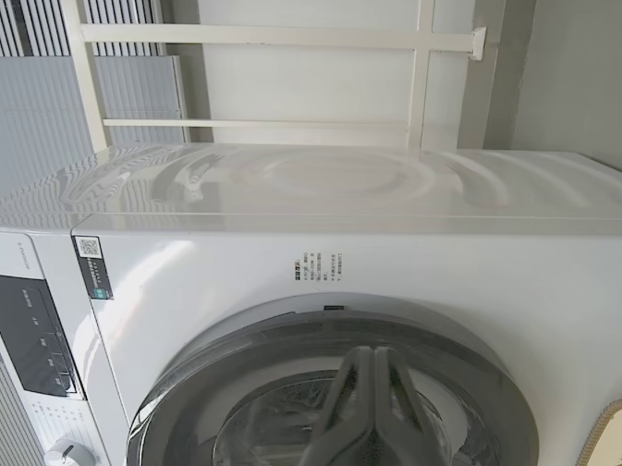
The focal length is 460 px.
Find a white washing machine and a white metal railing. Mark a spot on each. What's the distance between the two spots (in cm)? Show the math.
White washing machine: pixel (186, 272), depth ≈ 42.1 cm
White metal railing: pixel (423, 41), depth ≈ 93.7 cm
Difference in the image plane ≈ 57.5 cm
Depth difference = 93.7 − 42.1 = 51.6 cm
Straight-line distance = √(difference in the image plane² + depth difference²) = √(57.5² + 51.6²) = 77.3 cm
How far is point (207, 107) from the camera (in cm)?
103.8
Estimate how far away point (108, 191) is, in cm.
49.6
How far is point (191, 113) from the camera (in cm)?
104.5
